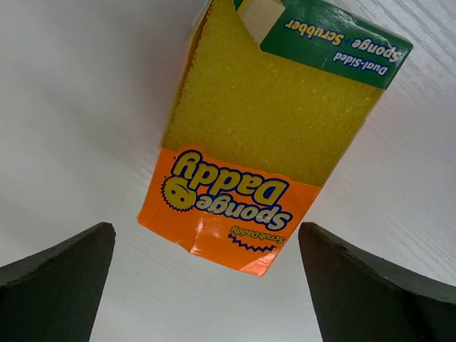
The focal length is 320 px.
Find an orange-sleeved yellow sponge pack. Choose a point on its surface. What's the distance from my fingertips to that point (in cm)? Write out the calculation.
Where the fingertips would meet: pixel (204, 227), depth ~ 14.9 cm
Orange-sleeved yellow sponge pack: pixel (287, 74), depth ~ 11.4 cm
Ahead = object depth - fingertip depth = 11.4 - 14.9 = -3.5 cm
Right of the fingertips ~ 3.1 cm
Down from the fingertips ~ -6.0 cm
Distance = sqrt(ahead**2 + right**2 + down**2) = sqrt((-3.5)**2 + 3.1**2 + (-6.0)**2) = 7.6 cm
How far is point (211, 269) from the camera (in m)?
0.224
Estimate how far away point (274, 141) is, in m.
0.125
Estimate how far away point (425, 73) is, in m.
0.148
